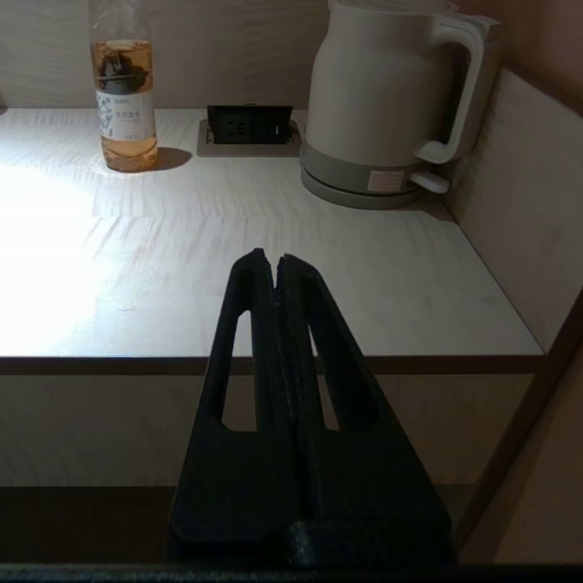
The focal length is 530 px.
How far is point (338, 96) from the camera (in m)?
0.509
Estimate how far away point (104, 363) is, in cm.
37.9
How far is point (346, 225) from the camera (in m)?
0.527
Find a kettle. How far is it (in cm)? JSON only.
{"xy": [384, 67], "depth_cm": 47.3}
